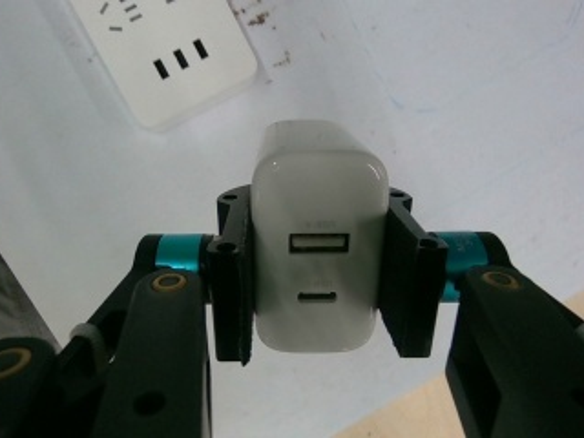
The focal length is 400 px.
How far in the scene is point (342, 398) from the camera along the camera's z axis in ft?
1.048

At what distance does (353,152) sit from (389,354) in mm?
269

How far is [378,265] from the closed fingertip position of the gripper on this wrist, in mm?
23

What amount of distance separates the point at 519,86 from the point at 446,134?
70 millimetres

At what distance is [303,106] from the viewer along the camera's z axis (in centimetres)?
29.1

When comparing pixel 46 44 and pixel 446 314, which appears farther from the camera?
pixel 446 314

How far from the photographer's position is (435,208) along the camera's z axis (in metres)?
0.316

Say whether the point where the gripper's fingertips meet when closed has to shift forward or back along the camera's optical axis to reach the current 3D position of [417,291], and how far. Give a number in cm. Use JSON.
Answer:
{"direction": "back", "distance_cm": 2.6}

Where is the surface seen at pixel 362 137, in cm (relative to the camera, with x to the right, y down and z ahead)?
(5.2, -6.1, 30.1)

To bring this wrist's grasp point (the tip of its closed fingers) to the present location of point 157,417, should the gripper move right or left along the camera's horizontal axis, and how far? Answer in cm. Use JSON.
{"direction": "left", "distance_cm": 1.9}

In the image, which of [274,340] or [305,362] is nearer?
[274,340]

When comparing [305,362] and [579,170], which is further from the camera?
[579,170]

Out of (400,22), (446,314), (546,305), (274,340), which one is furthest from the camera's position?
(446,314)

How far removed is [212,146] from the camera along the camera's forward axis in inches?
11.14

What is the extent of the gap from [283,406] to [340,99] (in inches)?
9.45

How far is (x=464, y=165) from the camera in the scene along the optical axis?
317 mm

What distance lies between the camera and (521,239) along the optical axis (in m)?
0.331

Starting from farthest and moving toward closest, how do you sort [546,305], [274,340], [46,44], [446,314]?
[446,314]
[46,44]
[274,340]
[546,305]

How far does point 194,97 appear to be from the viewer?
0.249 m

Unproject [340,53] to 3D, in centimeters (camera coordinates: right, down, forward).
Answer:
(3.5, -12.1, 29.2)

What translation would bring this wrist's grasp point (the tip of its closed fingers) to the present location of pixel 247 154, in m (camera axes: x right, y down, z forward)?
(-0.036, -0.054, 0.175)

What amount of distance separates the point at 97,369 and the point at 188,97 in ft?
0.684

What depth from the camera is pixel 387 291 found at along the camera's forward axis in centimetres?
9.9

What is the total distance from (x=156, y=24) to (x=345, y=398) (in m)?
0.305

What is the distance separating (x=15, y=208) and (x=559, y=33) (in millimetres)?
427

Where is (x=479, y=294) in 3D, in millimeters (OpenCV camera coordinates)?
(33, 13, 71)

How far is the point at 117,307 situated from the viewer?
77 millimetres
